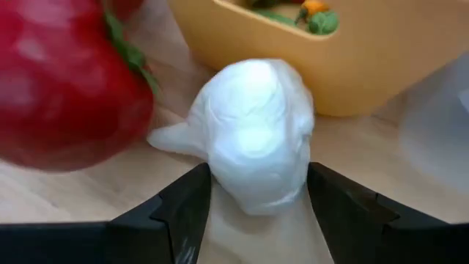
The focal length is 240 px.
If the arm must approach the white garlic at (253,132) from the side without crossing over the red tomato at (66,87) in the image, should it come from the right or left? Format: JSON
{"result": "right"}
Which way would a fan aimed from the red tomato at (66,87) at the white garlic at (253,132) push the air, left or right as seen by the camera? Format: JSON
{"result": "right"}
